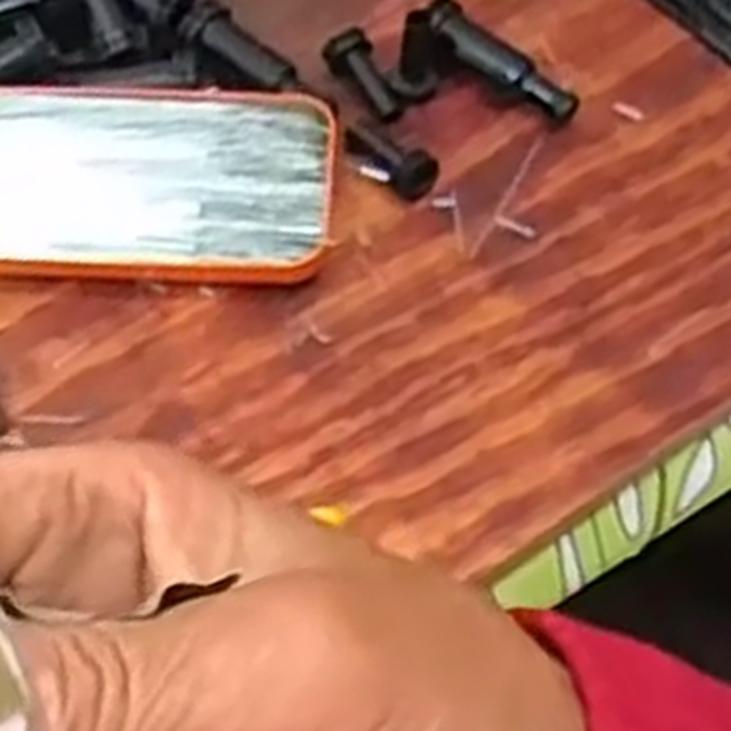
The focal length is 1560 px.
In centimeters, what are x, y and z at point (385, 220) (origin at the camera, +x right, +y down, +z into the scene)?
(0.7, -5.2, 56.7)

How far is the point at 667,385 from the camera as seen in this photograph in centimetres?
53.3

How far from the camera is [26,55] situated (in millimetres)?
582

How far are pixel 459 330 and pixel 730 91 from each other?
154 millimetres

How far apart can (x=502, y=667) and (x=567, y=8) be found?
0.44 metres

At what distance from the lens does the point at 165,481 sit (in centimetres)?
23.4

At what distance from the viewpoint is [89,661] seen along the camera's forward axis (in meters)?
0.20

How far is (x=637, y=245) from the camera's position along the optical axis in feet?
1.85

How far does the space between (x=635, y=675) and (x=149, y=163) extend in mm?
362

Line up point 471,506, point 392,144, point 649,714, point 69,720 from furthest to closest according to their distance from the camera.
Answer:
1. point 392,144
2. point 471,506
3. point 649,714
4. point 69,720

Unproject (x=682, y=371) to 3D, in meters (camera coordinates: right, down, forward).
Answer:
(0.107, 0.002, 0.538)

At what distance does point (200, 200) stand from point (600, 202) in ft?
0.47

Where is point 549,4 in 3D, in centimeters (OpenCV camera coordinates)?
(7.2, -14.2, 62.5)

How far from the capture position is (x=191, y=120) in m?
0.58

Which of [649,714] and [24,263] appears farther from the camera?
[24,263]

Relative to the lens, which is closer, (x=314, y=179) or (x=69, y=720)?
(x=69, y=720)

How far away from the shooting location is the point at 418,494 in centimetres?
50.4

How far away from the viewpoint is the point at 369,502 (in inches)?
19.72

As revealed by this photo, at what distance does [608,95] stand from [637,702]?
386 mm

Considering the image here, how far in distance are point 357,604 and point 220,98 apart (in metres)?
0.39

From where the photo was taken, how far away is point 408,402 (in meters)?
0.53

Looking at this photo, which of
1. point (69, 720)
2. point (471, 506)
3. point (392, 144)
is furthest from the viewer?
point (392, 144)
